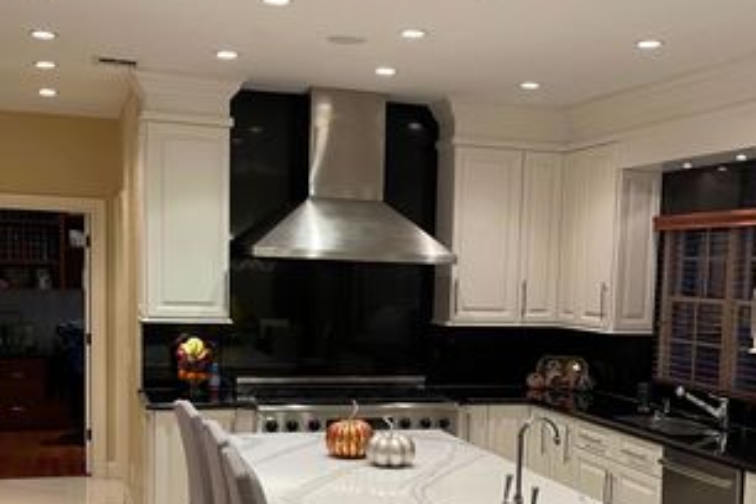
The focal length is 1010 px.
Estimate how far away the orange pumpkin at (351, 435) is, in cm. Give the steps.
Edges: (355, 403), (355, 460)
Real size ≈ 23.1 cm
Apparent size = 460 - 403 = 57 px
Distance from the camera = focal length × real size / apparent size = 1010 × 23.1 / 57 = 409.3 cm
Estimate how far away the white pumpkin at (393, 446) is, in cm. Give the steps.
Edges: (389, 418), (390, 468)
Real size ≈ 19.7 cm
Apparent size = √((390 - 389)² + (468 - 418)²) = 50 px
Distance from the camera = focal length × real size / apparent size = 1010 × 19.7 / 50 = 397.9 cm
